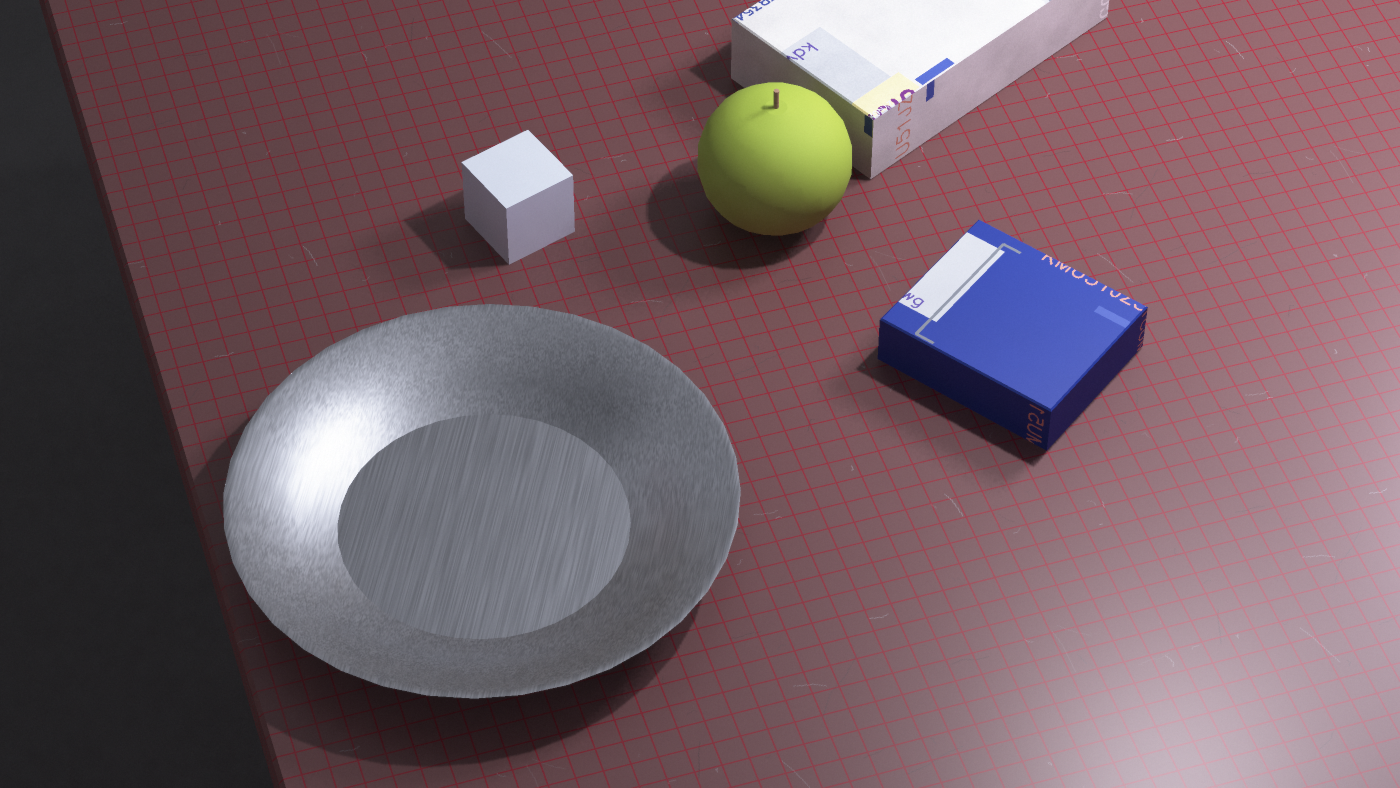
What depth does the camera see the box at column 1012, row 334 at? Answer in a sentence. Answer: The camera sees the box at column 1012, row 334 at a depth of 1.65 metres.
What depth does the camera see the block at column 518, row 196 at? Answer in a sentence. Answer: The camera sees the block at column 518, row 196 at a depth of 1.69 metres.
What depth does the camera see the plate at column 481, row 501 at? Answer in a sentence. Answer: The camera sees the plate at column 481, row 501 at a depth of 1.62 metres.
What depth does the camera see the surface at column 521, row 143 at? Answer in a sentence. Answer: The camera sees the surface at column 521, row 143 at a depth of 1.72 metres.
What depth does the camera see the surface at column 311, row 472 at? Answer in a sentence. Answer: The camera sees the surface at column 311, row 472 at a depth of 1.62 metres.
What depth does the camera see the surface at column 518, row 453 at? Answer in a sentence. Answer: The camera sees the surface at column 518, row 453 at a depth of 1.64 metres.
